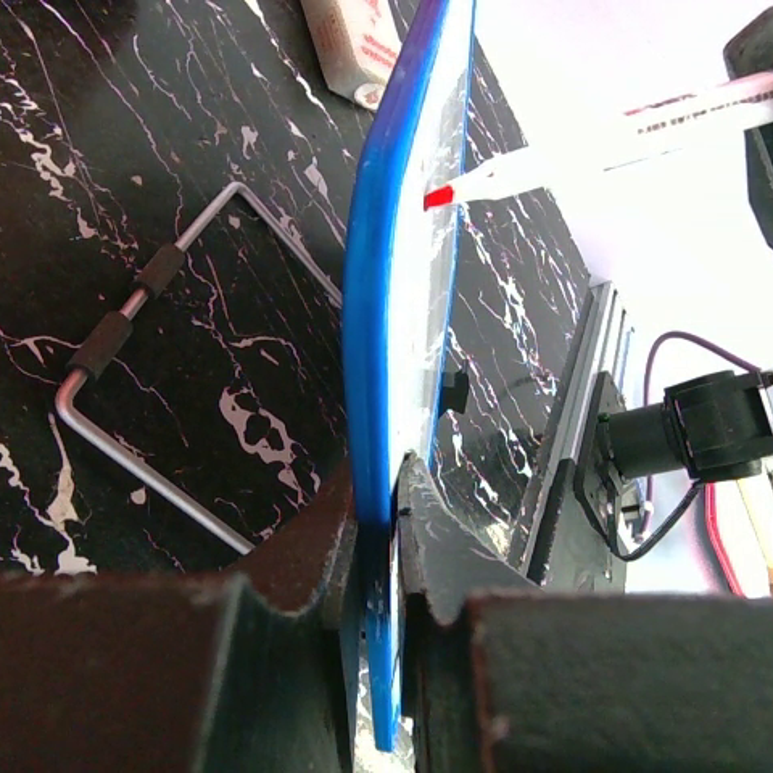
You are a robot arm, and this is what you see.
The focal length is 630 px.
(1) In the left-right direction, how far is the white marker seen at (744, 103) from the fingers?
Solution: Something like 7 cm to the right.
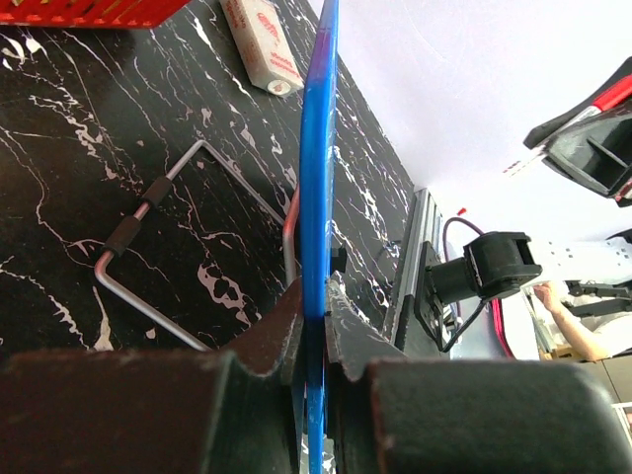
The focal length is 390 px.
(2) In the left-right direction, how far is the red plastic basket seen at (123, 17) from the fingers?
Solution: Something like 12 cm to the left.
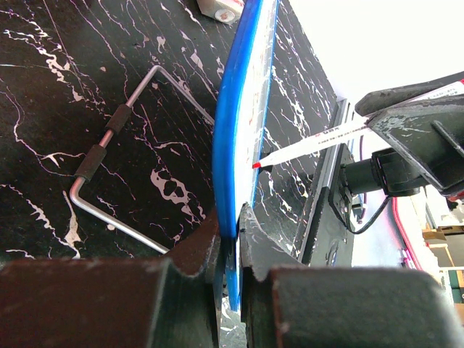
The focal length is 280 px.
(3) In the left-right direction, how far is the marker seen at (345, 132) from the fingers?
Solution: Something like 7 cm to the right.
